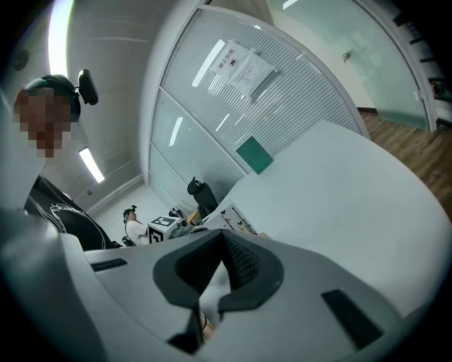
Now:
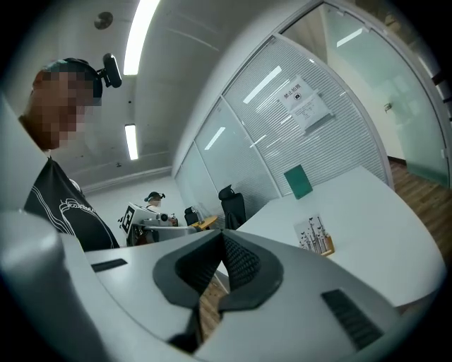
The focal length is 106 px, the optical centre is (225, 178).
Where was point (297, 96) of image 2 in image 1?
[233, 62]
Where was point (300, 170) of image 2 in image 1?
[253, 141]
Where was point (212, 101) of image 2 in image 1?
[154, 95]
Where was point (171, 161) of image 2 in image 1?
[140, 169]
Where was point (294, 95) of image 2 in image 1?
[229, 62]
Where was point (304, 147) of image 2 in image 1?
[254, 115]
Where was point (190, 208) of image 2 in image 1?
[173, 210]
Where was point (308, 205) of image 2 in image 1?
[266, 180]
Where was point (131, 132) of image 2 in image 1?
[87, 156]
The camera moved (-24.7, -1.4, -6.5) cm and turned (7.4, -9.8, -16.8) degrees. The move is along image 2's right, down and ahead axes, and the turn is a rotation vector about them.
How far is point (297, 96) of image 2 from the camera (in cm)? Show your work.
Match in image 1: (233, 62)
Lens distortion: too large to triangulate
Depth ≈ 74.3 cm
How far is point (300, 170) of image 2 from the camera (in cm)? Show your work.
Match in image 1: (253, 141)
Lens distortion: too large to triangulate
Depth ≈ 80.6 cm
